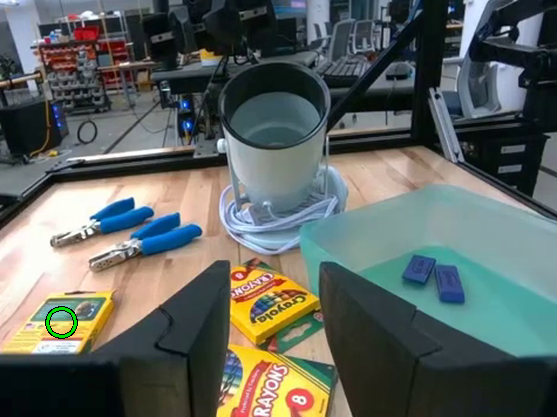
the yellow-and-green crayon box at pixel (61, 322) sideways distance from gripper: 0.171 meters left
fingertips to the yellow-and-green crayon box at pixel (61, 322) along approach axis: 0.186 meters
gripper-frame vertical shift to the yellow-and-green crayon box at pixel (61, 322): 0.155 meters down
